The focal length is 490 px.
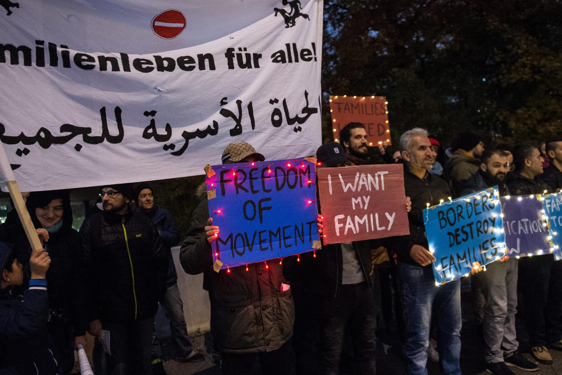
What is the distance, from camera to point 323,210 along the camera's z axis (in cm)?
343

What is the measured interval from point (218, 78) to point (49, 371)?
2.12m

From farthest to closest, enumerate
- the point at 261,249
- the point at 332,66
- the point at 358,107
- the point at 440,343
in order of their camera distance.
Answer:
1. the point at 332,66
2. the point at 358,107
3. the point at 440,343
4. the point at 261,249

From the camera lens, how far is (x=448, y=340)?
3.98m

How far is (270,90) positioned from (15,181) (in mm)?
1888

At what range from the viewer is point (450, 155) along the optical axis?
7145mm

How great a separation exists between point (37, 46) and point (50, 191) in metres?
1.02

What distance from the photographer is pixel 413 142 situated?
4070 millimetres

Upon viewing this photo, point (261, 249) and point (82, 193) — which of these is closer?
point (261, 249)

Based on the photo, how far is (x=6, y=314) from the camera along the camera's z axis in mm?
2525

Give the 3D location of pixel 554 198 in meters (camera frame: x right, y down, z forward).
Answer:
(2.84, 0.12, 5.06)

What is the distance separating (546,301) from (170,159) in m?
4.21

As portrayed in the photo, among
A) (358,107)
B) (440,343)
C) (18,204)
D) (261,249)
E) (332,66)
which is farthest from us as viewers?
(332,66)

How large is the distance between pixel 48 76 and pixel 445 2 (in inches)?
456

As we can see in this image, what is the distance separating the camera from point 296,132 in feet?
12.2

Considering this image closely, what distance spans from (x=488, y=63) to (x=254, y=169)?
41.4 ft

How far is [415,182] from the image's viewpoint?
13.3ft

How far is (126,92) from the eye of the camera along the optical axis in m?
3.15

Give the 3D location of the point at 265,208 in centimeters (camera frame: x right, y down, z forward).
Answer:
(-10, 14, 315)

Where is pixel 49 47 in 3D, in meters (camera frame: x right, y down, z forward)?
(-1.39, -0.84, 2.93)

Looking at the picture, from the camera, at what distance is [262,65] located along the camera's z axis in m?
3.64

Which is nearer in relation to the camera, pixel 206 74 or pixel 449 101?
pixel 206 74

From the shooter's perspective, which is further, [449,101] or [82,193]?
[449,101]
